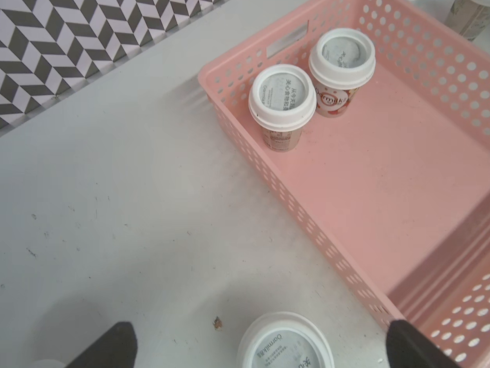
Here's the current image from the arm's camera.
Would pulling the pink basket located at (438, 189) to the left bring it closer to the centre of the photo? yes
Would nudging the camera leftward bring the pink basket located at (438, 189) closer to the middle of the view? no
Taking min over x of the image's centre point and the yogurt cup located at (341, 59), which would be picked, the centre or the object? the centre
